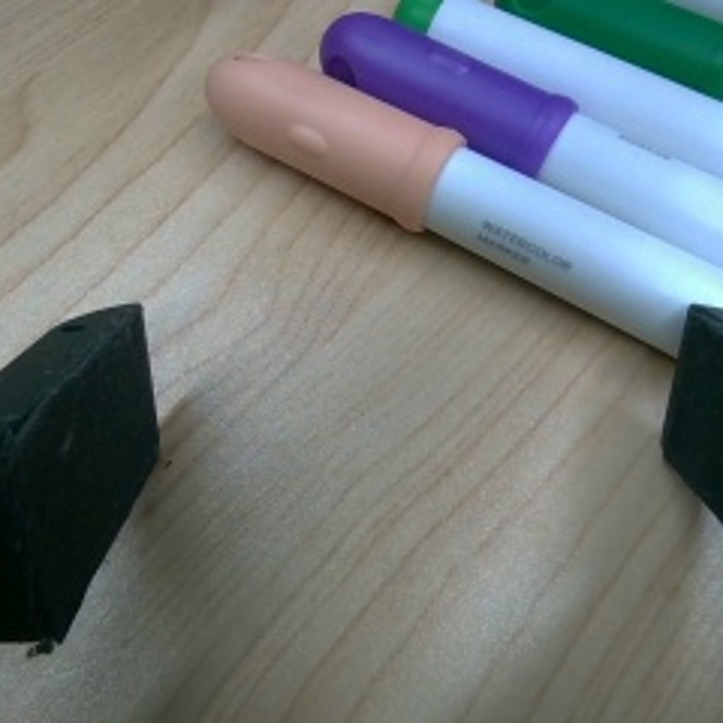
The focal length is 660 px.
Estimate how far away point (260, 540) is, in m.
0.095
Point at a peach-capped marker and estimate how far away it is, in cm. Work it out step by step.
Location: (399, 161)
Edges: (576, 304), (614, 222)
Size in pixels = sqrt((614 - 576)^2 + (304 - 222)^2) = 90 px
Physical size: about 1.4 cm
Depth = focal length * physical size / size in pixels = 660 * 1.4 / 90 = 10.3 cm
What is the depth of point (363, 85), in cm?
11.6
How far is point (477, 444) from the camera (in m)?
0.101
